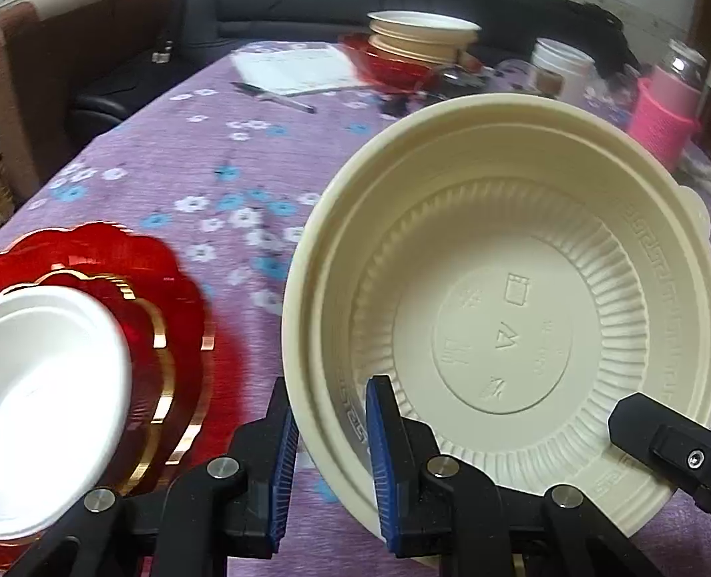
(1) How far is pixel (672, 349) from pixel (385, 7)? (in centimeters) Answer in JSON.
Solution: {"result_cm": 149}
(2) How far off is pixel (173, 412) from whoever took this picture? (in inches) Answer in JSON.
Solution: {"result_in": 6}
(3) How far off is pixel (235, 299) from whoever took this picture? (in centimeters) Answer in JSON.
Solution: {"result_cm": 24}
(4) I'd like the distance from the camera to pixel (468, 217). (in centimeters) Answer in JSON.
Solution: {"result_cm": 15}
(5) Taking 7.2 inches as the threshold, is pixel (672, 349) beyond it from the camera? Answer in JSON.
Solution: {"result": false}
